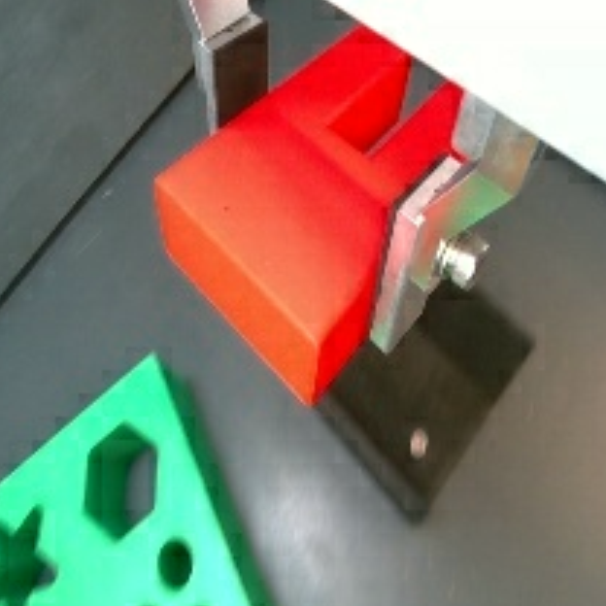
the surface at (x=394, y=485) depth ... 231 mm
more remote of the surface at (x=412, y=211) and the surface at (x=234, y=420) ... the surface at (x=234, y=420)
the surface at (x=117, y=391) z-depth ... 282 mm
